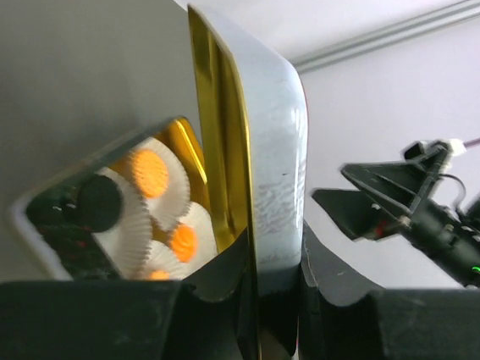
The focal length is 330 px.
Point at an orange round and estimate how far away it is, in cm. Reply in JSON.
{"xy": [149, 169], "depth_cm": 32.3}
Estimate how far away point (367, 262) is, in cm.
70.4
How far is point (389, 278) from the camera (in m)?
0.690
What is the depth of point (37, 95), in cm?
24.8
